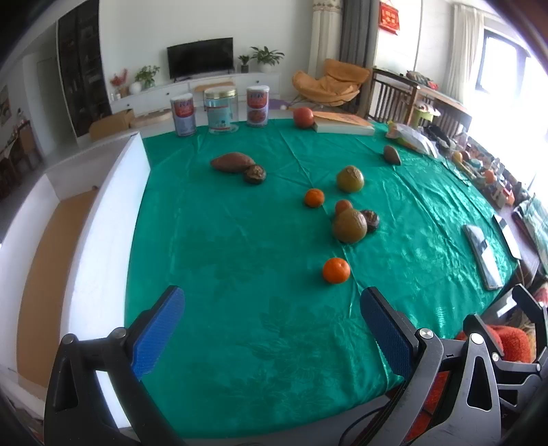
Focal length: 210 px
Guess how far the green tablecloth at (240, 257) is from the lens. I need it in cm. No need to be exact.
27 cm
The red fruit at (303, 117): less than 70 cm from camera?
Yes
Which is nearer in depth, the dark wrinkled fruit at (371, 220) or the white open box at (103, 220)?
The white open box
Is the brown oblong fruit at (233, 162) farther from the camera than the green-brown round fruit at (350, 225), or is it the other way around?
The brown oblong fruit
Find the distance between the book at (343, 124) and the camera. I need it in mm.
560 mm
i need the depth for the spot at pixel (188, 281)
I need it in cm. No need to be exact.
24 cm
